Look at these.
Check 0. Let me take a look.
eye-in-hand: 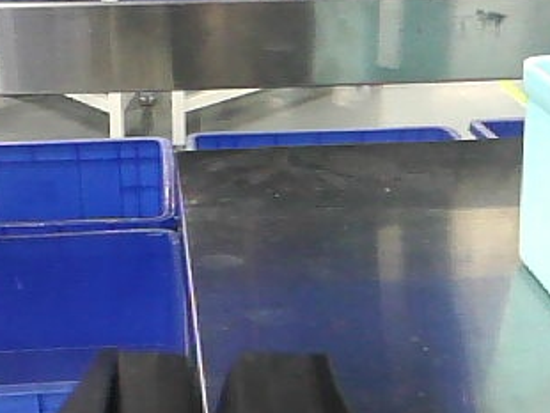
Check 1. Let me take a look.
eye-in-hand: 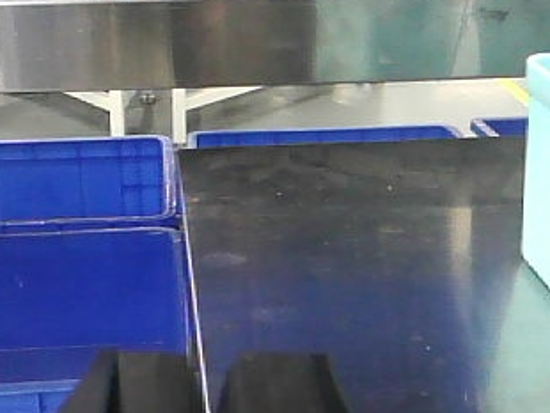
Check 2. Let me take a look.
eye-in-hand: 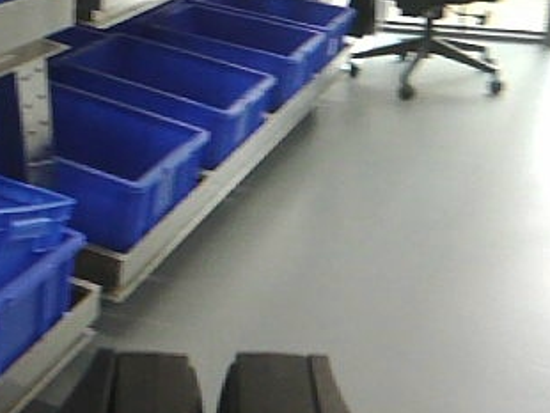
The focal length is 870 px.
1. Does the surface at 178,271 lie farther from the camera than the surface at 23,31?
Yes.
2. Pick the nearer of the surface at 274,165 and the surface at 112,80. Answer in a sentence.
The nearer one is the surface at 112,80.
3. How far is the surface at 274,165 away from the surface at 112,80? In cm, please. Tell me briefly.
Approximately 82.5 cm.
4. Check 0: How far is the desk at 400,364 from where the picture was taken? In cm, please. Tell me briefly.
Maybe 37.4 cm.
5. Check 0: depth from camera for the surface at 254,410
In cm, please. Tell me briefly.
Estimated at 10.0 cm.
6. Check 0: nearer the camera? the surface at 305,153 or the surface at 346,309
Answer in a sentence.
It looks like the surface at 346,309 is nearer.
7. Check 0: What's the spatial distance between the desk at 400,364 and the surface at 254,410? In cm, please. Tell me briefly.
roughly 28.3 cm
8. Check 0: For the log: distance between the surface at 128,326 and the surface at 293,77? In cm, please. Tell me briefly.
approx 50.6 cm
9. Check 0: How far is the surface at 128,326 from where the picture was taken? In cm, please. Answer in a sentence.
Its depth is about 101.0 cm.
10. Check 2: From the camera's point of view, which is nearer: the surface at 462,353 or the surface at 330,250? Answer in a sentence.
The surface at 462,353 is closer to the camera.
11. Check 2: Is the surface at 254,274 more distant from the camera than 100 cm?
Yes.
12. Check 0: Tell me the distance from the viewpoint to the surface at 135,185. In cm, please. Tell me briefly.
About 130.7 cm.
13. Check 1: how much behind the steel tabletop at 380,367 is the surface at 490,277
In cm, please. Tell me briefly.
Looks like 7.2 cm.
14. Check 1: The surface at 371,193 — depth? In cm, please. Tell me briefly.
53.3 cm from the camera.
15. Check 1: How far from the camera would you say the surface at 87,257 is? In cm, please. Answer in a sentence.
I'd say 97.4 cm.
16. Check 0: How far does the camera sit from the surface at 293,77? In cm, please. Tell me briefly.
Depth: 59.7 cm.
